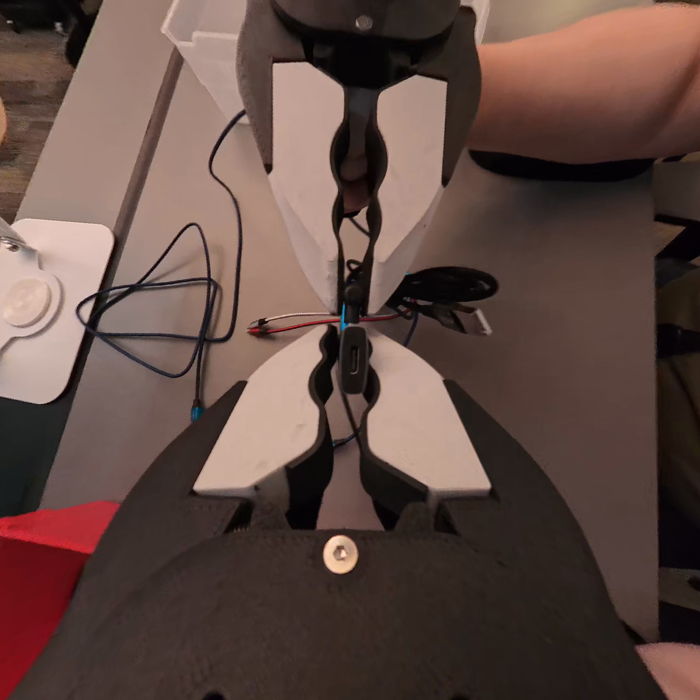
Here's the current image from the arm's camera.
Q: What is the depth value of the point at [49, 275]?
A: Looks like 0.362 metres.
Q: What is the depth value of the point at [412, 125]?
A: Looks like 0.110 metres.
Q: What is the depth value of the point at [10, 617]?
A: Looks like 0.238 metres.
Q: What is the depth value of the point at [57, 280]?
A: Looks like 0.359 metres.
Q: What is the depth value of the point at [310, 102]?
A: Looks like 0.107 metres.
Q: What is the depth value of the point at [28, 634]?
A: Looks like 0.252 metres.
